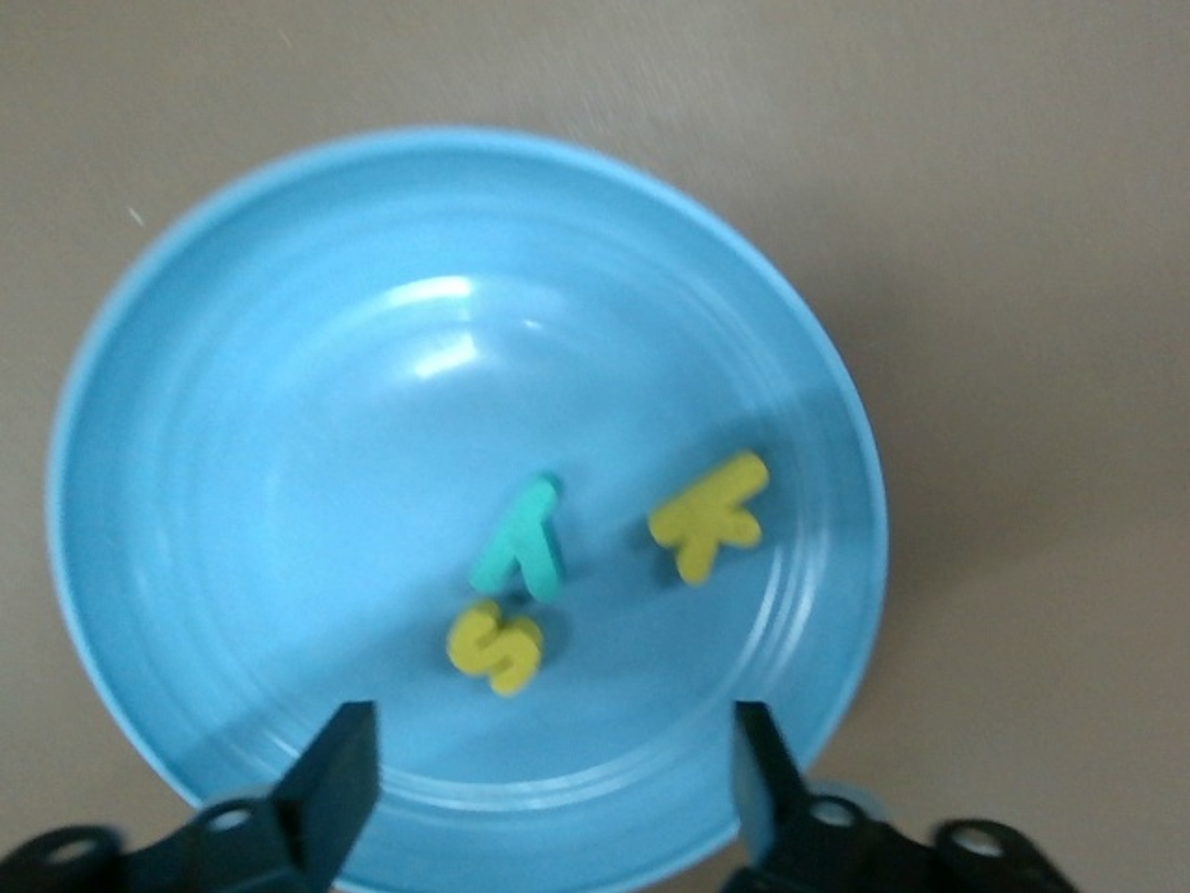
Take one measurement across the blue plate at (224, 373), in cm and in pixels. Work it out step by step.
Real size ≈ 19.5 cm
Edge pixels: (47, 510), (885, 510)
Apparent size = 885 - 47 = 838 px
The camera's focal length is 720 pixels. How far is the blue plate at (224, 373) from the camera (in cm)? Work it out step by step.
Distance from the camera = focal length × real size / apparent size = 720 × 19.5 / 838 = 16.8 cm
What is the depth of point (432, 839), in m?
0.20
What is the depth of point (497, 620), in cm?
18.8
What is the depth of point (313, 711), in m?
0.20
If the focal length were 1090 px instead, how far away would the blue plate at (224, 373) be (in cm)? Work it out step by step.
Distance from the camera = focal length × real size / apparent size = 1090 × 19.5 / 838 = 25.4 cm
